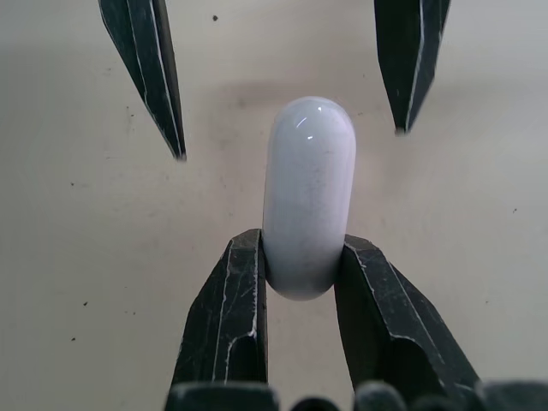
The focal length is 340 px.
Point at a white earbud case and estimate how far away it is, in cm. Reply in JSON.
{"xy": [308, 193], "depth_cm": 7.6}
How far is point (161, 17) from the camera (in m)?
0.094
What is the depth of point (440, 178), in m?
0.163
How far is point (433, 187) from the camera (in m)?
0.162
